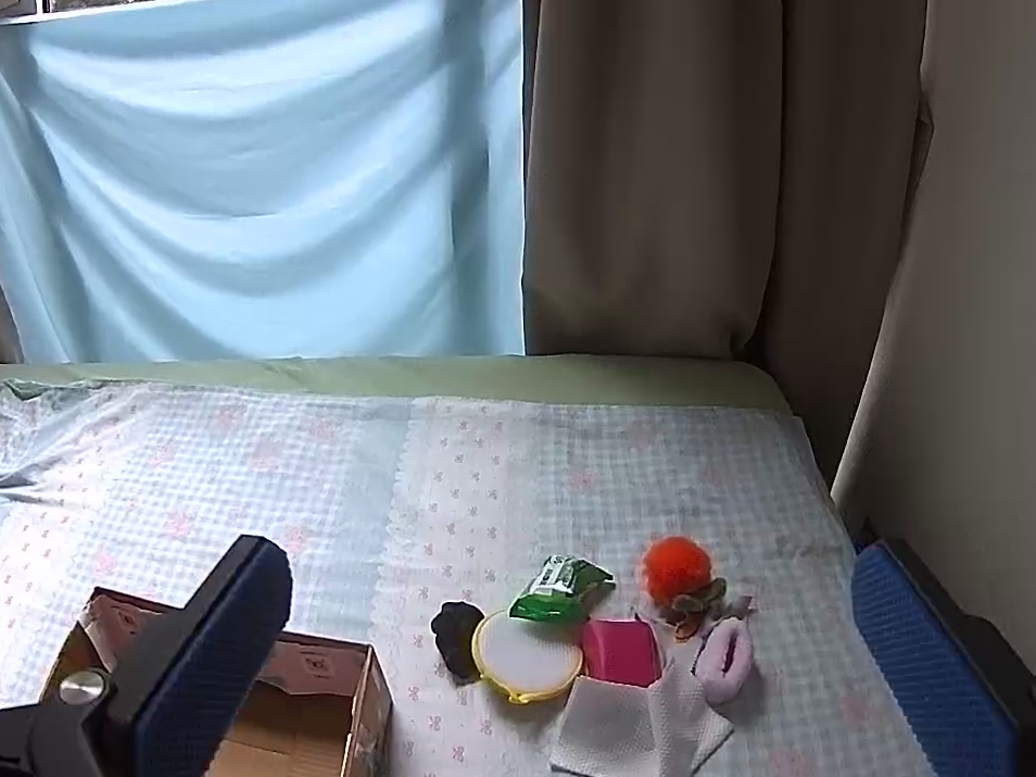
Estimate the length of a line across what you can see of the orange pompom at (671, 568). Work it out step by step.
True size ≈ 7.1 cm
Edge pixels: (643, 583), (705, 551)
Apparent size = √((705 − 643)² + (583 − 551)²) = 70 px
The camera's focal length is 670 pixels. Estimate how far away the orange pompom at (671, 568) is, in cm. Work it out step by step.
Depth = focal length × true size / apparent size = 670 × 7.1 / 70 = 68.0 cm
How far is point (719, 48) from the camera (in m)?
0.77
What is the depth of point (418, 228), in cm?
118.2
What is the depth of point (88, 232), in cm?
113.0
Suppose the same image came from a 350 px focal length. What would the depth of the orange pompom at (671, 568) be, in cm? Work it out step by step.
Depth = focal length × true size / apparent size = 350 × 7.1 / 70 = 35.5 cm
